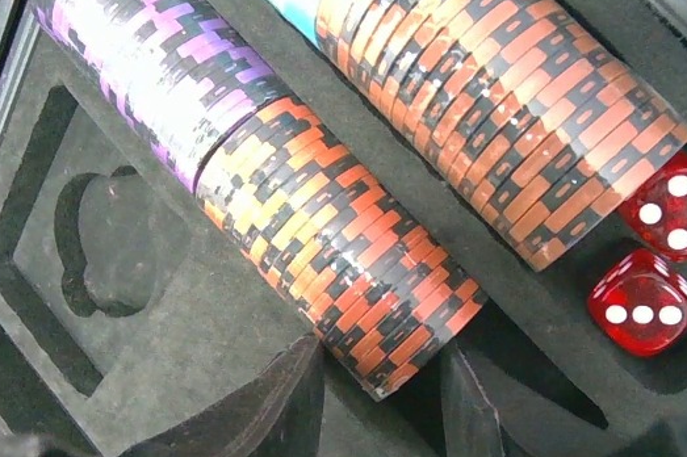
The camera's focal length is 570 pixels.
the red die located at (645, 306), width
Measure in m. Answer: 0.019 m.
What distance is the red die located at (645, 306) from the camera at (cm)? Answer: 12.0 cm.
